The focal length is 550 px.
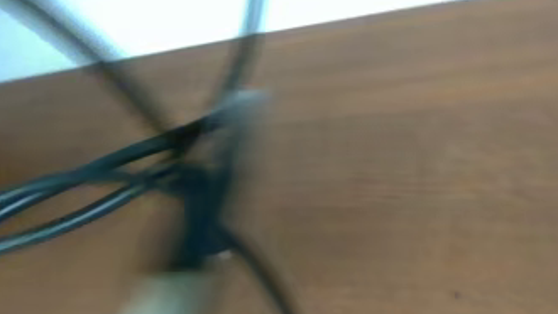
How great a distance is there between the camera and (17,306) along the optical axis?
25.22 inches

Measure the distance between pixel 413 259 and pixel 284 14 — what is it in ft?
1.188

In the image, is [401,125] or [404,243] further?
[401,125]

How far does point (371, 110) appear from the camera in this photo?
559 millimetres

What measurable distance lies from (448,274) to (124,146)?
454 millimetres

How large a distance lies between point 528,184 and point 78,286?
1.554ft

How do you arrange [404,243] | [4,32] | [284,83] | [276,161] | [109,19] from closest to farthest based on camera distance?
1. [404,243]
2. [276,161]
3. [284,83]
4. [109,19]
5. [4,32]

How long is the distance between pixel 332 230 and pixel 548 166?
196mm

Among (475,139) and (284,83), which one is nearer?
(475,139)

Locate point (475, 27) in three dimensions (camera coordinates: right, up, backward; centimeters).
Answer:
(20.4, 13.4, -55.6)

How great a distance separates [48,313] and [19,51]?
1.470 ft

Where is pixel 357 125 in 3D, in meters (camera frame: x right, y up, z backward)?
(0.081, 0.031, -0.557)

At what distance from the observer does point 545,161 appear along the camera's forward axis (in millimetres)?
439

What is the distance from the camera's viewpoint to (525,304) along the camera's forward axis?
382 millimetres

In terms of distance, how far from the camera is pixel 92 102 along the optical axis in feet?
2.651

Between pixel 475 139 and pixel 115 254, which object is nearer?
pixel 475 139

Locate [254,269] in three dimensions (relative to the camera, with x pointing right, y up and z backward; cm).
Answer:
(-2.1, -10.6, -51.5)

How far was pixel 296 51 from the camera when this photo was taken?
2.188 ft

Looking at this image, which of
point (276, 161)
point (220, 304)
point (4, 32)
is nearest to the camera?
point (220, 304)

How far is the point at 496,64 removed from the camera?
518 mm

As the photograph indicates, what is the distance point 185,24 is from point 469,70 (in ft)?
1.248

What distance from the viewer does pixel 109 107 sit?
782 mm

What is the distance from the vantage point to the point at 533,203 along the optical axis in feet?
1.388
